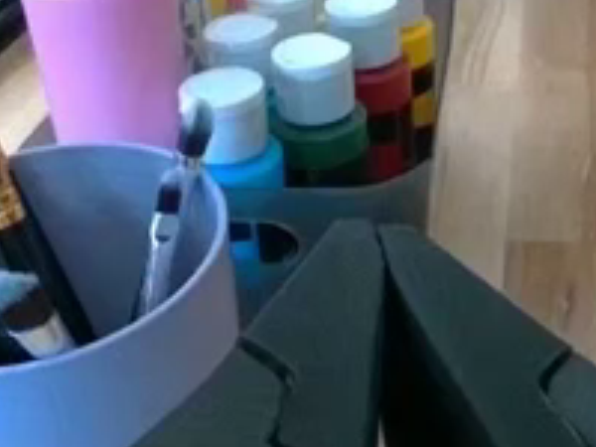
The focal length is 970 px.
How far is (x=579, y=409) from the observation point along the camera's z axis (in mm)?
66

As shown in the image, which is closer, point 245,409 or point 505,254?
point 245,409

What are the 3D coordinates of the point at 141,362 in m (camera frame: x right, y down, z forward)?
(-0.027, 0.024, 0.172)

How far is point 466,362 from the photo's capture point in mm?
74

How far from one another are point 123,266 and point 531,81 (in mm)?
333

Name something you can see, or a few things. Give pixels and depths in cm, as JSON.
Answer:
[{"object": "purple cup", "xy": [61, 365], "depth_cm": 16.5}]

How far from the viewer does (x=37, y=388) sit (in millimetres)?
166

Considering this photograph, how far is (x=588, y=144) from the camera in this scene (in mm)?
445

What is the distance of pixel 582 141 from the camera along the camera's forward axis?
44.8cm

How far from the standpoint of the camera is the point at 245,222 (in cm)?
30.4

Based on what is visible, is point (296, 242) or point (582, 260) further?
point (582, 260)

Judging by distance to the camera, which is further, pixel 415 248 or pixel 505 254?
pixel 505 254

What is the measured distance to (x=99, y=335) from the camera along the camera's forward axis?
8.93 inches

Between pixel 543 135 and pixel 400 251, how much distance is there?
1.243ft

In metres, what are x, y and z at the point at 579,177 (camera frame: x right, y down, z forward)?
(0.123, -0.021, 0.425)

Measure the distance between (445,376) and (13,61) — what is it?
0.562 m

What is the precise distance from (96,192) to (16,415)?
0.066 meters

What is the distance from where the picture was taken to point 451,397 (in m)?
0.074
